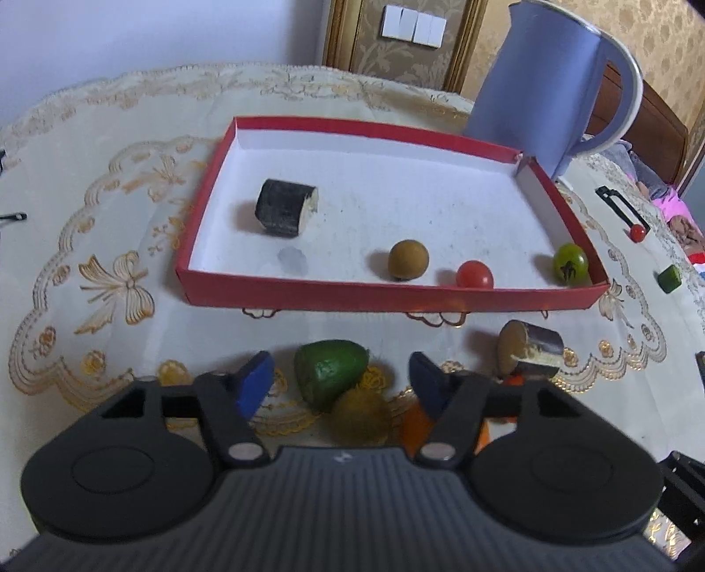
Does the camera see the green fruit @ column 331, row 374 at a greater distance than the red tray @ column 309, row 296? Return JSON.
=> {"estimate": false}
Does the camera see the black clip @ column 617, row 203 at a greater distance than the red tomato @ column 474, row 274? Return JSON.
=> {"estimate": true}
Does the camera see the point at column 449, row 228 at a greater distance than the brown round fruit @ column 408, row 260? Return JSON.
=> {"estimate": true}
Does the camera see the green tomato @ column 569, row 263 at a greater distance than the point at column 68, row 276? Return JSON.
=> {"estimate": true}
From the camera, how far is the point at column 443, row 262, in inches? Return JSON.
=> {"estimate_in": 9.2}
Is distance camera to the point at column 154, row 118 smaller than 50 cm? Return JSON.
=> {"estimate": true}
